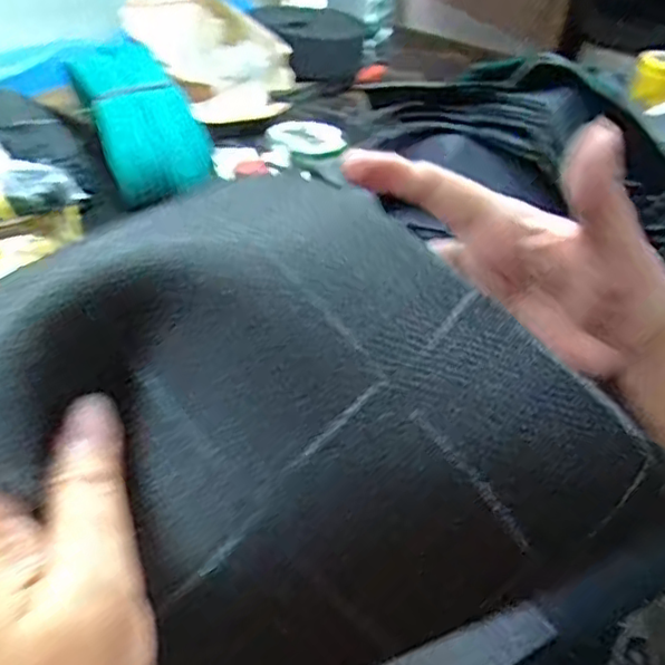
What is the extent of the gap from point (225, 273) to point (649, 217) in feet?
2.359

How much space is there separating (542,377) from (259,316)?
11.8 cm

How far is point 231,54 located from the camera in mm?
1128

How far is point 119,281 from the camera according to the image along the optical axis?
0.228 m

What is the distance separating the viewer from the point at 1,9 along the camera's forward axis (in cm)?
174.5

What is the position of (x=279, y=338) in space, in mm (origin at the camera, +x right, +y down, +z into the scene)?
(-19, 2, 244)

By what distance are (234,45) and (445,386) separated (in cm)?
101.4

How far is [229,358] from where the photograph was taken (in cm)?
23.9

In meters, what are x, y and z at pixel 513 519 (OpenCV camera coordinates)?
(0.068, 0.070, 0.261)

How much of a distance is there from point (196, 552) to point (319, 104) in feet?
3.554

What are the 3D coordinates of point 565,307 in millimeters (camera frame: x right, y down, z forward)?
(108, -12, 323)

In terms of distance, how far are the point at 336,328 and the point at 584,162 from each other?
0.376 feet

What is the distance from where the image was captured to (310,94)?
3.930 ft

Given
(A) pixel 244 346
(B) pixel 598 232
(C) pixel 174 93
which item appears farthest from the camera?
(C) pixel 174 93

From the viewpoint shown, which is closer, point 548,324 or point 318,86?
point 548,324

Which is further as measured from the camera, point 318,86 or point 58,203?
point 318,86

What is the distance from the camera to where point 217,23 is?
1.244m

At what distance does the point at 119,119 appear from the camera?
826 millimetres

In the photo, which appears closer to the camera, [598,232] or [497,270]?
[598,232]

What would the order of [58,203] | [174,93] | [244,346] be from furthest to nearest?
[174,93]
[58,203]
[244,346]

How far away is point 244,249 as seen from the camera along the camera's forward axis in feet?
0.831

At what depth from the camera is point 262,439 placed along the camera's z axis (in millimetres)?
234

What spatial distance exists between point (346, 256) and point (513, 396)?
0.283 feet
